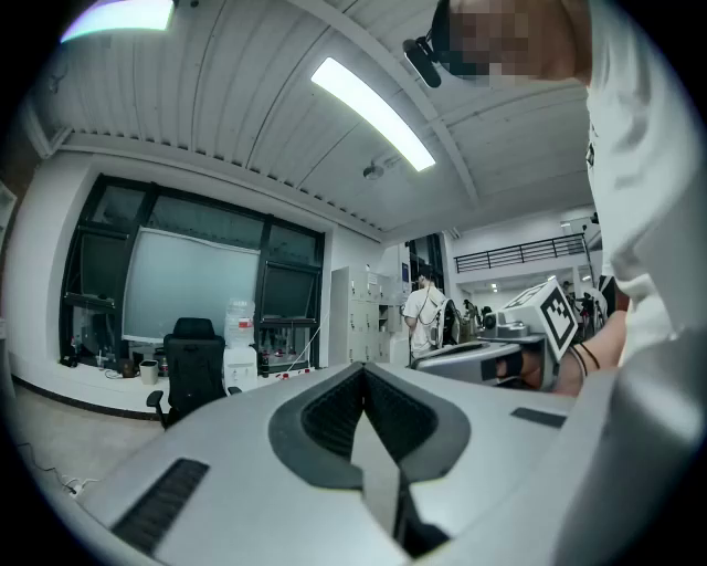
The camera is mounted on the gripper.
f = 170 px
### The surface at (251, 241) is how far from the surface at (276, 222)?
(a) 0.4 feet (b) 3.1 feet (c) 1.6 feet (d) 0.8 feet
(c)

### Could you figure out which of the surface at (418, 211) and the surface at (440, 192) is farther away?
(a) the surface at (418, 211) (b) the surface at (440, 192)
(a)

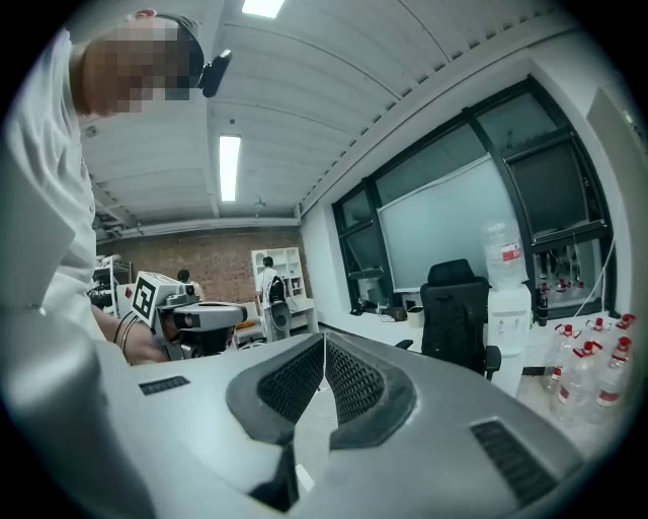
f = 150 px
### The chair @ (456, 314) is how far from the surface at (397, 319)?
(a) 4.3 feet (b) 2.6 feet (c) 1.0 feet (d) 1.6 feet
(a)

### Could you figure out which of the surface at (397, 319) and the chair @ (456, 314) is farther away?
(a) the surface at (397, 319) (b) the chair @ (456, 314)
(a)

